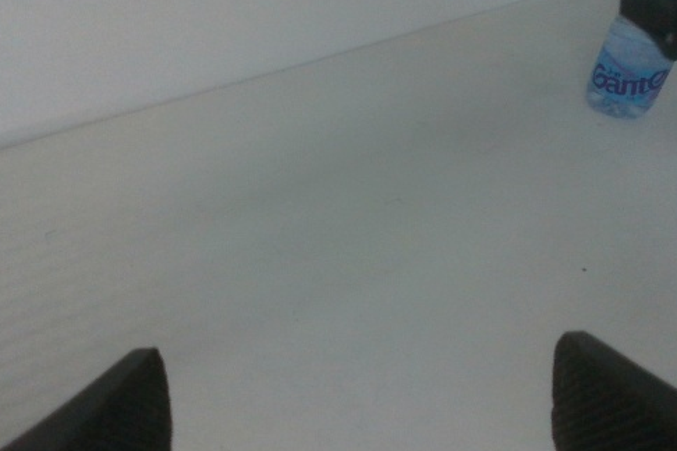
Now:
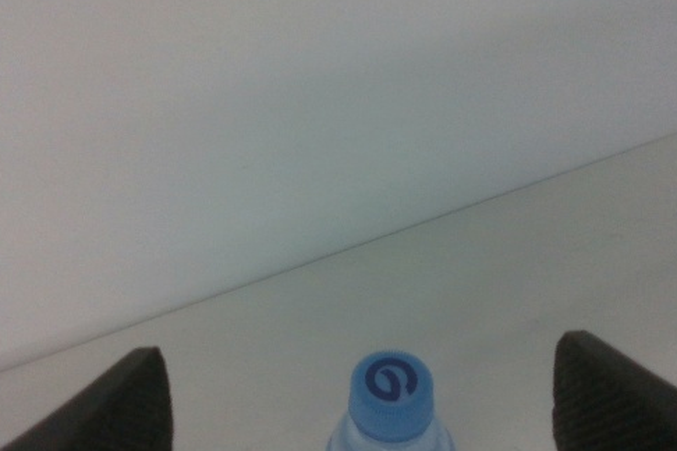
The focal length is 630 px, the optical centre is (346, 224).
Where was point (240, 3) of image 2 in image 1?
out of view
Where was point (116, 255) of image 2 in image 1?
[87, 61]
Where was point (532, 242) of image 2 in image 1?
[434, 75]
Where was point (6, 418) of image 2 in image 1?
[3, 189]
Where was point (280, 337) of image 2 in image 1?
[226, 139]
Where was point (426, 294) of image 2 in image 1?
[345, 111]
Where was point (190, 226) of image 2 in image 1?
[148, 40]
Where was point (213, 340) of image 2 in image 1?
[170, 140]
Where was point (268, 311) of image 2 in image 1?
[214, 121]
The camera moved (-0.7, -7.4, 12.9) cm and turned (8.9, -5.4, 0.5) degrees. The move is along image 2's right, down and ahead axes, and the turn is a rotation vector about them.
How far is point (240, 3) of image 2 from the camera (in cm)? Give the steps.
In image 1: out of view, so can't triangulate
Depth ≈ 39.1 cm
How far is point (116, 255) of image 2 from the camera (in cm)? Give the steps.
In image 1: (87, 61)
Lens distortion: small
Without the rotation = (87, 61) rotated by (-8.9, 5.4, -0.5) degrees = (159, 168)
Disparity in y = 168 − 255 = -87 px
Pixels from centre = 168 − 224 = -56 px
Depth = (focal length × move down − pixels from centre × move ahead) ÷ disparity = (630 × (-7.4) − (-56) × 12.9) ÷ (-87) = (-4662 − (-722.4)) ÷ (-87) = -3939.6 ÷ (-87) = 45.3 cm
